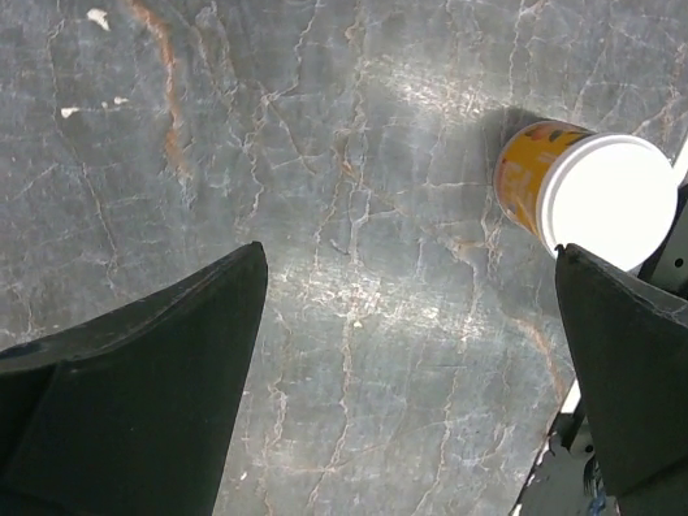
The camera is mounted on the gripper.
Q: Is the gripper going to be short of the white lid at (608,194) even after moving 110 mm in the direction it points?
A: No
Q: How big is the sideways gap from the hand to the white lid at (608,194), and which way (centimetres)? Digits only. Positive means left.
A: -8.6
